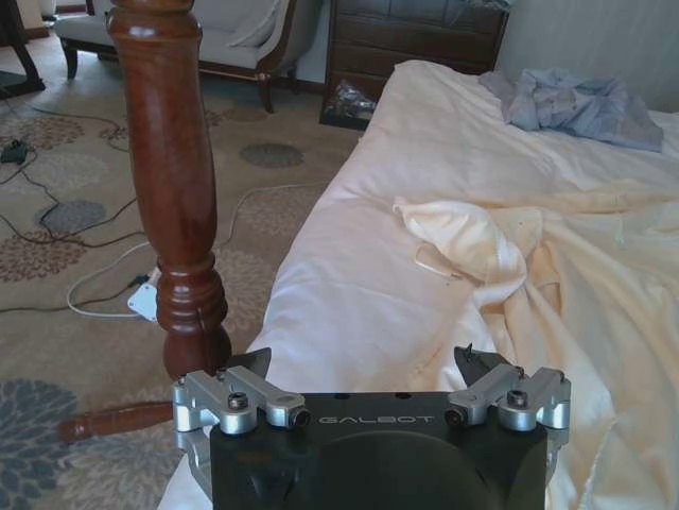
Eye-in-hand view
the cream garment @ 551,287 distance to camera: 17.2 in
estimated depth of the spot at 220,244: 61.3 in
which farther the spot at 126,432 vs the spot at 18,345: the spot at 18,345
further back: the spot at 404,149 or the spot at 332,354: the spot at 404,149
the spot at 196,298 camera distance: 23.3 in
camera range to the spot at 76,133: 89.1 in
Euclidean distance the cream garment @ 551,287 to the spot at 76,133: 101.7 in
